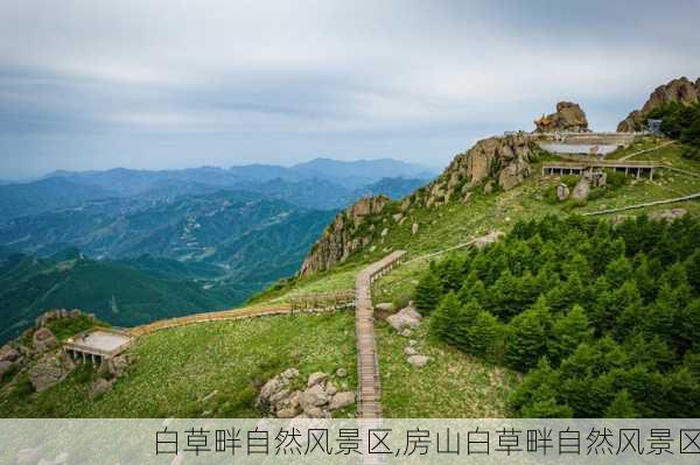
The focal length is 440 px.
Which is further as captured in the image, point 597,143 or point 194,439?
point 597,143

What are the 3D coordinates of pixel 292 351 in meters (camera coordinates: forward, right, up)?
(32.66, -4.32, -8.90)

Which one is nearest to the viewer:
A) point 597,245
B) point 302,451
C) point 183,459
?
point 302,451

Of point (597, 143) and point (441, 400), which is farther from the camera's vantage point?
point (597, 143)

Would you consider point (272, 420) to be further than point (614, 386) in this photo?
Yes

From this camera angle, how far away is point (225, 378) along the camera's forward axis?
33.5m

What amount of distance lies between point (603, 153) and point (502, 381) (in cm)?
5335

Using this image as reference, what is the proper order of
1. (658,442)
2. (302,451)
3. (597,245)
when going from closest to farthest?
(658,442)
(302,451)
(597,245)

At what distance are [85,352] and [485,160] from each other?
60.4 meters

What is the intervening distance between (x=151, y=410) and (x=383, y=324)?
1961 centimetres

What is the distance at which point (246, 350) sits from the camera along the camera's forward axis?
3619 cm

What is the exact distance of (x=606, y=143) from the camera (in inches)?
2773

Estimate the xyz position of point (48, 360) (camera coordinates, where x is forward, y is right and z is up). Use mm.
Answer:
(49625, -34280, -14587)

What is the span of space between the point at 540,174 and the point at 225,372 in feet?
166

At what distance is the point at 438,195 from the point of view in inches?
2894

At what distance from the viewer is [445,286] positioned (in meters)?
34.6

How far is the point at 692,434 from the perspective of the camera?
19.4 metres

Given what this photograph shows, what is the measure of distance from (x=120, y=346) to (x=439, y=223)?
143 feet

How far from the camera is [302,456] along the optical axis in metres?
22.7

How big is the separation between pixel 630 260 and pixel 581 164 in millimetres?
32182

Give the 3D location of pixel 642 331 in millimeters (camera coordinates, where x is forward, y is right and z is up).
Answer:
(24047, 16097, -5462)

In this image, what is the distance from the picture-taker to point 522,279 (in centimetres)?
2966

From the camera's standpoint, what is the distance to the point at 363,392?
24.9 meters
